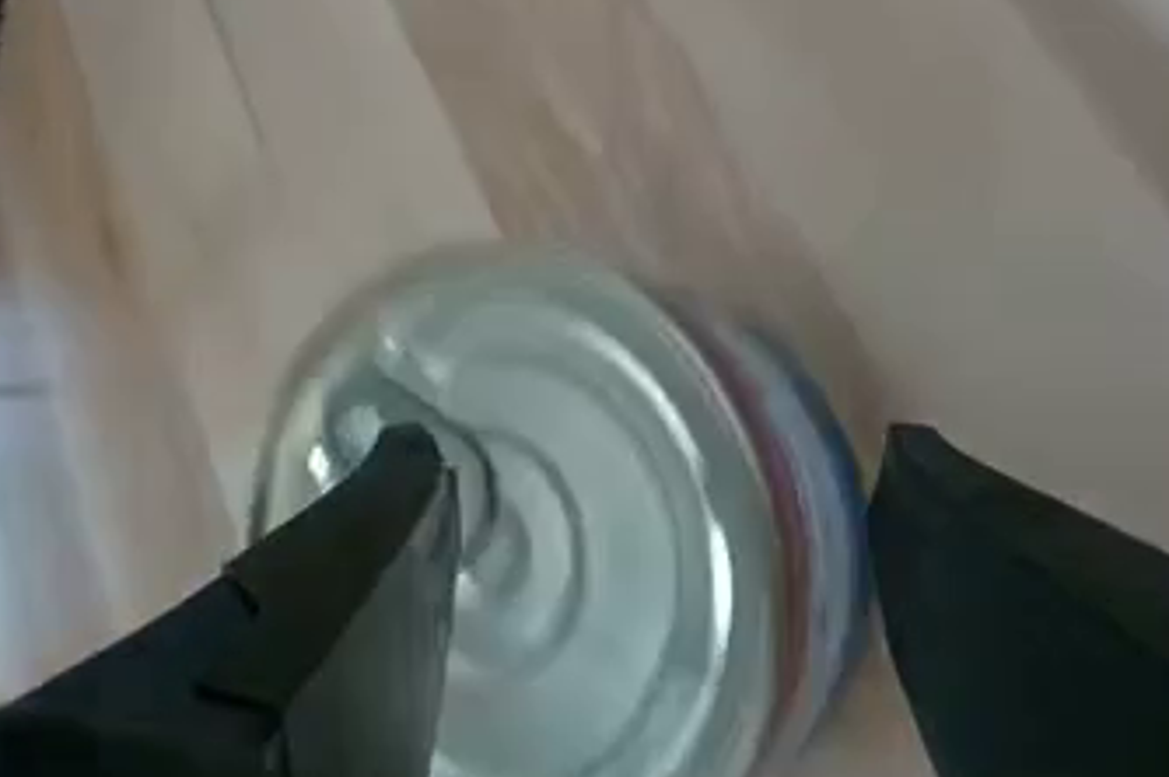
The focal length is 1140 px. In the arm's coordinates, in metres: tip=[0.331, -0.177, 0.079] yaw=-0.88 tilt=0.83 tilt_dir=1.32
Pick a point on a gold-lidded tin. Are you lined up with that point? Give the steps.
Gold-lidded tin: at (565, 568)
Going straight down, the gripper lands at: (779, 514)
Error right in the picture ~ -0.028 m
Error up in the picture ~ -0.005 m
Picture right, in the arm's axes = (cos(yaw), sin(yaw)) = (cos(-0.88), sin(-0.88)) = (0.637, -0.771)
Picture up, in the arm's axes = (-sin(yaw), cos(yaw)) = (0.771, 0.637)
Move = error right * picture right + error up * picture up = -0.028 * (0.637, -0.771) + (-0.005) * (0.771, 0.637) = (-0.022, 0.018) m
Target = tip + move = (0.331, -0.177) + (-0.022, 0.018) = (0.309, -0.159) m
Length of the move = sqrt((-0.022)**2 + 0.018**2) = 0.028 m
Lined up (within 0.02 m)? 0.028 >= 0.02, so no
